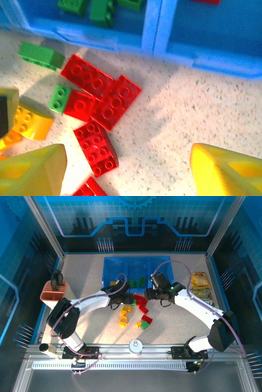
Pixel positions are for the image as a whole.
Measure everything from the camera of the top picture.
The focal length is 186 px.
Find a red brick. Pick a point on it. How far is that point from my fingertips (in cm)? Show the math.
Where the fingertips would meet: pixel (127, 153), depth ≈ 9.3 cm
Red brick: pixel (95, 146), depth ≈ 22.0 cm
Ahead = object depth - fingertip depth = 22.0 - 9.3 = 12.7 cm
Right of the fingertips ≈ -3.7 cm
Down from the fingertips ≈ 3.9 cm
Total distance = sqrt(ahead^2 + right^2 + down^2) = sqrt(12.7^2 + (-3.7)^2 + 3.9^2) = 13.8 cm
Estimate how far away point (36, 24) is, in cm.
20.6
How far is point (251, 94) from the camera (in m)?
0.223
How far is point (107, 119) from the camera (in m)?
0.221
